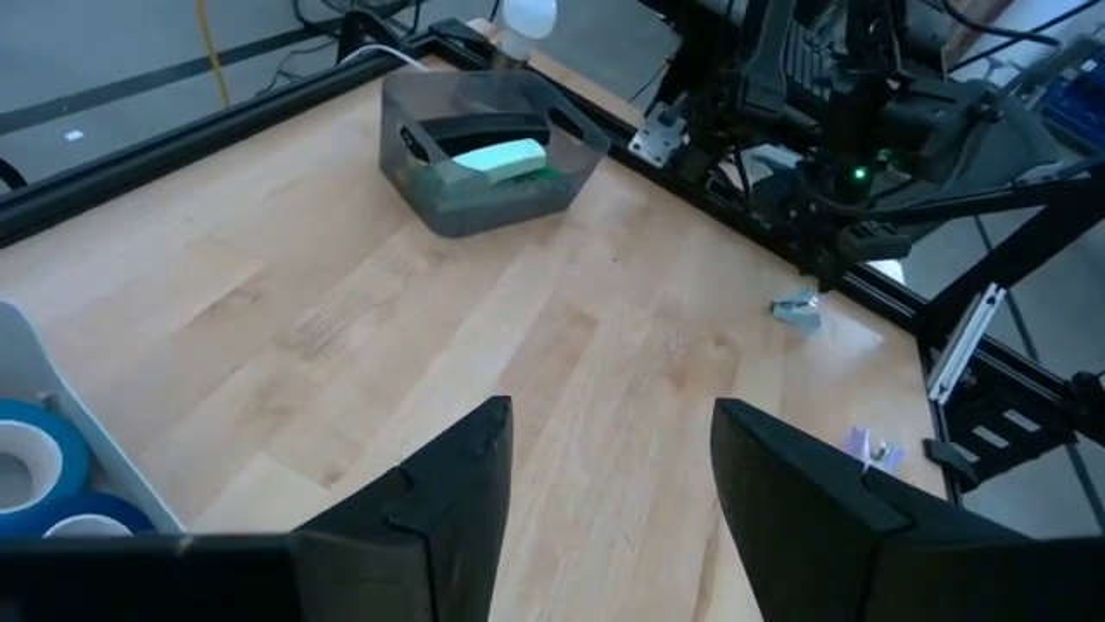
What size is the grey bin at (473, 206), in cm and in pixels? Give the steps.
Actual span ≈ 21.5 cm
Edge pixels: (380, 153), (605, 153)
Span in pixels = 605 − 380 = 225 px
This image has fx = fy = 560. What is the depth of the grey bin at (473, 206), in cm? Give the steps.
Distance = focal length × actual span / span in pixels = 560 × 21.5 / 225 = 53.5 cm
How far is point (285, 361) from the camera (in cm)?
36.3
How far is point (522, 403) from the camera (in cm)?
41.3
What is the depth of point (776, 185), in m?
0.552
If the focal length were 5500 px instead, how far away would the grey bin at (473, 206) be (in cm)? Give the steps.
Distance = focal length × actual span / span in pixels = 5500 × 21.5 / 225 = 525.6 cm
